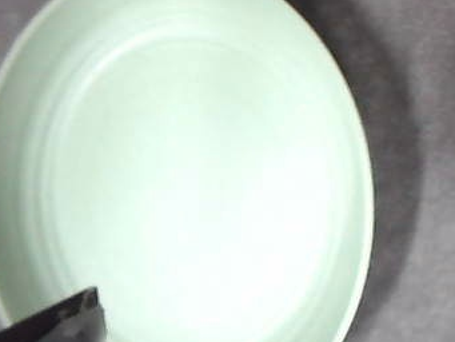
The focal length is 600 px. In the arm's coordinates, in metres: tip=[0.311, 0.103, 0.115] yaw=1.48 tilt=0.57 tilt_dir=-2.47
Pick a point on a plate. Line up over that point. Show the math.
Plate: at (166, 198)
Where the gripper would land: (422, 264)
Gap right in the image: about -0.114 m
Gap up in the image: about 0.024 m
Image right, in the arm's axes = (cos(yaw), sin(yaw)) = (cos(1.48), sin(1.48)) = (0.091, 0.996)
Image up, in the arm's axes = (-sin(yaw), cos(yaw)) = (-0.996, 0.091)
Move = gap right * image right + gap up * image up = -0.114 * (0.091, 0.996) + 0.024 * (-0.996, 0.091) = (-0.034, -0.111) m
Target = tip + move = (0.311, 0.103) + (-0.034, -0.111) = (0.277, -0.008) m
Length of the move = sqrt((-0.034)^2 + (-0.111)^2) = 0.116 m
Lined up before moving (within 0.02 m)? 0.116 >= 0.02, so no
